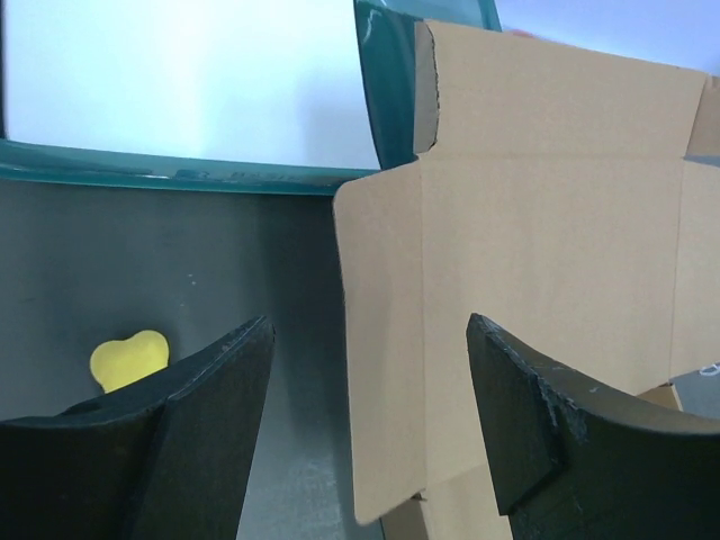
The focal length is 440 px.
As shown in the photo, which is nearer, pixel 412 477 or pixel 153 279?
pixel 412 477

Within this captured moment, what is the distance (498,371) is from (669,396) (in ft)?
1.065

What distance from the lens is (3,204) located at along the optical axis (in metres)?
0.235

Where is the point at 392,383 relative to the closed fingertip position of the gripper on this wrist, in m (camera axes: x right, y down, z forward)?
(0.011, 0.033, 0.056)

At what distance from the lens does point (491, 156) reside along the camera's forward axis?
0.225 metres

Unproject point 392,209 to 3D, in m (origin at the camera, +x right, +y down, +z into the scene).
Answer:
(0.012, -0.027, 0.197)

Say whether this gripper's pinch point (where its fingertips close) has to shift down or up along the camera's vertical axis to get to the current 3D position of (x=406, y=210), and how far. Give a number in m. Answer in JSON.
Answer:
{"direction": "up", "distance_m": 0.047}

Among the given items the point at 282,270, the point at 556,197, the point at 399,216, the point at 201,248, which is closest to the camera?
the point at 399,216

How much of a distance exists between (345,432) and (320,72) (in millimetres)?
249

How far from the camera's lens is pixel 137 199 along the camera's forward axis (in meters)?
0.266

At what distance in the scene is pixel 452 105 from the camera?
20.7cm

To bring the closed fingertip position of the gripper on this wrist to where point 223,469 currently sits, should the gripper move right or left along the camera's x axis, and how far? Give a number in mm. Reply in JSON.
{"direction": "left", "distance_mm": 34}

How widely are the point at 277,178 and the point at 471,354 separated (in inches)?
5.29

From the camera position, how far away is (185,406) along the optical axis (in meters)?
0.082

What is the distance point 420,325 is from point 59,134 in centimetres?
19.9

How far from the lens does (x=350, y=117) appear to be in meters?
0.312

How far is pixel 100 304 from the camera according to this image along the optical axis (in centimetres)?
24.6

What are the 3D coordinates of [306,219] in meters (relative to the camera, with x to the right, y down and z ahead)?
(-0.042, -0.036, 0.314)

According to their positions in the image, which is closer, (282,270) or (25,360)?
(25,360)

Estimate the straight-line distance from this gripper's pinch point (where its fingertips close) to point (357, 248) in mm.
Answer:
49

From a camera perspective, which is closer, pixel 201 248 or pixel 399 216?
pixel 399 216

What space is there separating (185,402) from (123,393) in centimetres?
1.4

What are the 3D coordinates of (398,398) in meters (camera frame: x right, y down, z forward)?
(0.016, 0.061, 0.208)

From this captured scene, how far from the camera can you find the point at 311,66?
0.304 m

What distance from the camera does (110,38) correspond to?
23.5 centimetres

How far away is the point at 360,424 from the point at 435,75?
0.161 metres

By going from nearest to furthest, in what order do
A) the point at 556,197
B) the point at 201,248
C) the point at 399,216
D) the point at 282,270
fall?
the point at 399,216
the point at 556,197
the point at 201,248
the point at 282,270
